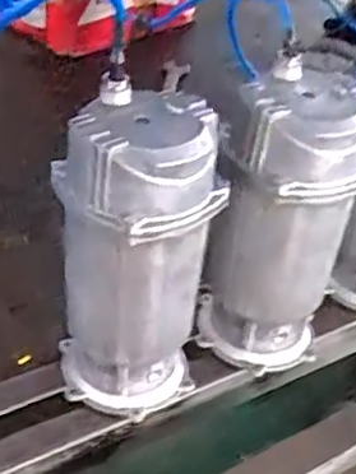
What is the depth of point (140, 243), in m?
0.670
